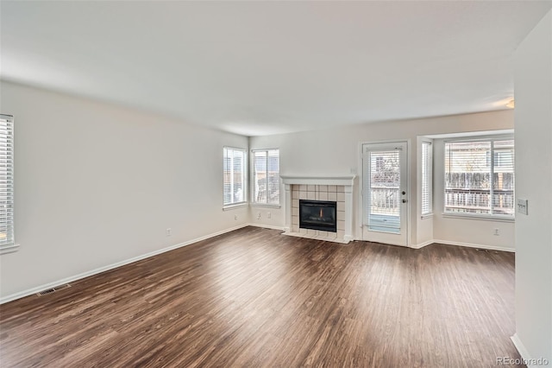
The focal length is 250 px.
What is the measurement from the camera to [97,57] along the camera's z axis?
2156mm

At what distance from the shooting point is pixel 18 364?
1.83 metres

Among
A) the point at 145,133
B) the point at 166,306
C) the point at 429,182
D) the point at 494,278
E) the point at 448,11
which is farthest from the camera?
the point at 429,182

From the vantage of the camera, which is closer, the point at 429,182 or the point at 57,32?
the point at 57,32

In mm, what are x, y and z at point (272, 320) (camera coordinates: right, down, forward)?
(-29, 1307, 2363)

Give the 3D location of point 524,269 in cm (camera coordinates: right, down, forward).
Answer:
(190, 65, 188)

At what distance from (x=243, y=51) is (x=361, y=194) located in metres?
3.93

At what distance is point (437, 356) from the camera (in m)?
1.89

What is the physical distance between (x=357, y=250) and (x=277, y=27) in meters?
3.90

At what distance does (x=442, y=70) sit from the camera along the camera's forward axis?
246 cm

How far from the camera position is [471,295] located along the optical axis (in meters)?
2.85

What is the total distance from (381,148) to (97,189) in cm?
496

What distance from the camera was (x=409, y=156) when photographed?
469cm

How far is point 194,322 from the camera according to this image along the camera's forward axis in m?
2.32

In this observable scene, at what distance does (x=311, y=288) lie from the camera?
301cm

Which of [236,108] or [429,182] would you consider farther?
[429,182]

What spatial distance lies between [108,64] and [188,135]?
258cm

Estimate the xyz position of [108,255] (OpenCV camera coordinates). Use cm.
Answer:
(-248, 105, 364)

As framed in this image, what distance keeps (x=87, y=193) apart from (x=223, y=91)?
237 cm

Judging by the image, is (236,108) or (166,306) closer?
(166,306)

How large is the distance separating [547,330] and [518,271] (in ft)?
1.67

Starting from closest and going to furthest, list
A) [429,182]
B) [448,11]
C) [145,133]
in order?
[448,11]
[145,133]
[429,182]

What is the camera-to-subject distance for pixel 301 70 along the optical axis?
2457 millimetres
